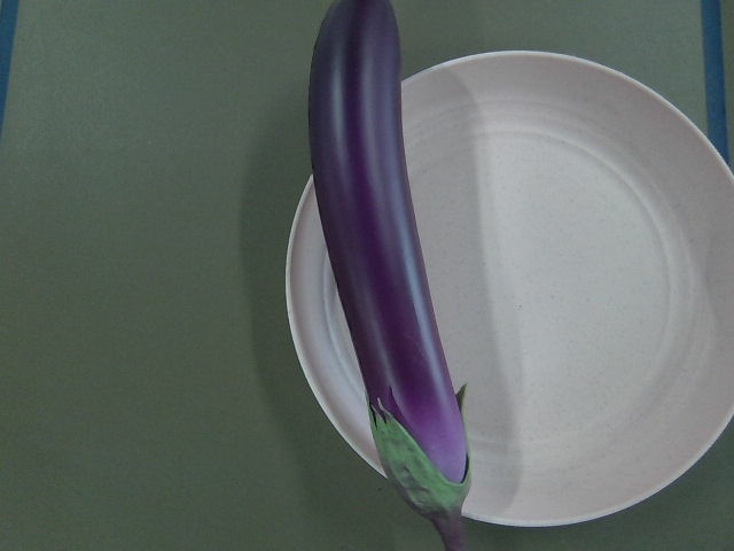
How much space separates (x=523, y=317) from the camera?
0.276 metres

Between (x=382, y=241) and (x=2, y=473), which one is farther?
(x=2, y=473)

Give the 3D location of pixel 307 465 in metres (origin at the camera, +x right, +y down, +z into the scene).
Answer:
(-0.030, 0.097, 0.275)

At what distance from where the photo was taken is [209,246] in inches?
11.38

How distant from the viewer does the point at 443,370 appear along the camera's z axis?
0.222m

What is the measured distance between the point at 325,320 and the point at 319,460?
0.073 metres

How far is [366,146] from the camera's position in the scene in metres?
0.222

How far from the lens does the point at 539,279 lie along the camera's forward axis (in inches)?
10.98

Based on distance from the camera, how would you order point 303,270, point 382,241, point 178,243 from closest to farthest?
point 382,241 < point 303,270 < point 178,243

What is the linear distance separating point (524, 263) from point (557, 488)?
0.112 m

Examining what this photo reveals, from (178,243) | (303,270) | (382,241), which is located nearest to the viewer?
(382,241)

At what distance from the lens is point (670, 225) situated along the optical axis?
277 mm

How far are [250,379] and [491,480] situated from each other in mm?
131

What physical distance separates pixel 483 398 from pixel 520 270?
6.9cm

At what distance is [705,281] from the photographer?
0.271 m

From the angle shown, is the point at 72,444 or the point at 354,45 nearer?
the point at 354,45

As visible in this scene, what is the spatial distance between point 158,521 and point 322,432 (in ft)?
0.314

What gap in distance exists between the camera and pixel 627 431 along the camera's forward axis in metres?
0.265

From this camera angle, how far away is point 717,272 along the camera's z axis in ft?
0.879

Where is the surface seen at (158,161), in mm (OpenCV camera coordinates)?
(-115, -65, 295)

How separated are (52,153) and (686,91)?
0.355 m

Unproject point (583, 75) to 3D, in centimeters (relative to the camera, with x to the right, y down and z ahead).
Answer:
(11.0, -10.3, 27.1)

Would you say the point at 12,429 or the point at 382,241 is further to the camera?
the point at 12,429
